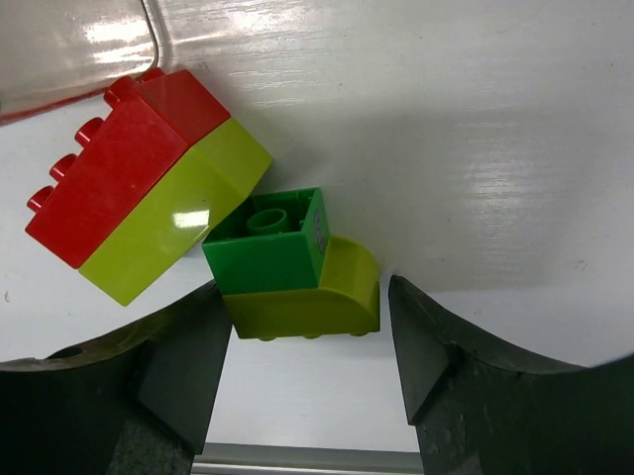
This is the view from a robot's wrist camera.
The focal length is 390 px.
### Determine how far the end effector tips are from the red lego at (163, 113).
80 mm

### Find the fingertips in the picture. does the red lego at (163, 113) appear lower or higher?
higher

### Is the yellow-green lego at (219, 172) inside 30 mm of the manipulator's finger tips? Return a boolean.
false

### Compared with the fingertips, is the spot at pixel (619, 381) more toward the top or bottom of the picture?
bottom

